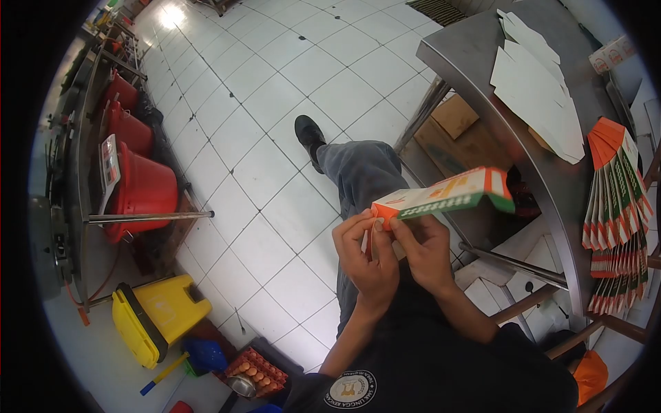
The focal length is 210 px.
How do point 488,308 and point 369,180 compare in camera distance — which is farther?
point 488,308

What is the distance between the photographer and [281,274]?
3.365 feet

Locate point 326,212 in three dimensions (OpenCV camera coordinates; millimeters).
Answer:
(-131, 34, 999)

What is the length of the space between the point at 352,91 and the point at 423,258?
1060mm

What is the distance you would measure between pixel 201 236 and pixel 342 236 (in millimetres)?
1222

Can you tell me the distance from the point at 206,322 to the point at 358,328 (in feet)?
4.65

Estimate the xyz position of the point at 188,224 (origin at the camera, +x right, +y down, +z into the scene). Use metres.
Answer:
(-0.892, 0.107, 0.874)

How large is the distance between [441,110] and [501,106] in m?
0.47

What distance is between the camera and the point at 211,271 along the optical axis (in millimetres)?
1051

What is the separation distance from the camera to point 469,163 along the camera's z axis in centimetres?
64.5

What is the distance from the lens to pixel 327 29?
1.04 meters

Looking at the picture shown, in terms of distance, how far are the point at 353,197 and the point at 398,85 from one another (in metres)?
0.97

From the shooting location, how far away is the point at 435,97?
377mm

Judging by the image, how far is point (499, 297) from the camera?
0.75 m

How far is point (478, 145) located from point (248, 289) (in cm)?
132.6

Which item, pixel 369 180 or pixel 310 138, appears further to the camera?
pixel 310 138

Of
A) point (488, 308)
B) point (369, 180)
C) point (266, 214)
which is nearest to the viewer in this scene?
point (369, 180)

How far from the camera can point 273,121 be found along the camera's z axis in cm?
103.2

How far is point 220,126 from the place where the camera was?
1.05 m

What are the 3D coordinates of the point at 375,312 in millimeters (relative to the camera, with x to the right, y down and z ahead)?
(31, 157, 279)

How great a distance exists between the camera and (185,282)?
1001 mm

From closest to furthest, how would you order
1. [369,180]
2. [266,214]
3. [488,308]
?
[369,180] → [488,308] → [266,214]
